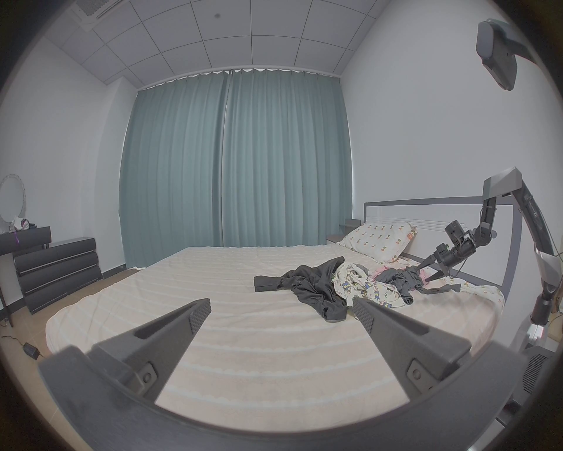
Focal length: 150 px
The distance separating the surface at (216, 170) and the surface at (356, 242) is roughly 1.72 m.
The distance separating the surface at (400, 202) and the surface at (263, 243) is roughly 1.49 m.
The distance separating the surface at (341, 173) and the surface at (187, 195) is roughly 2.00 m.
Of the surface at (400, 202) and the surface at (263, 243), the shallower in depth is the surface at (400, 202).
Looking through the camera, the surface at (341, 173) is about 1.88 m away.
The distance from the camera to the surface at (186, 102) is 1.55 m.
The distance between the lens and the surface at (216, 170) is 1.69 m.
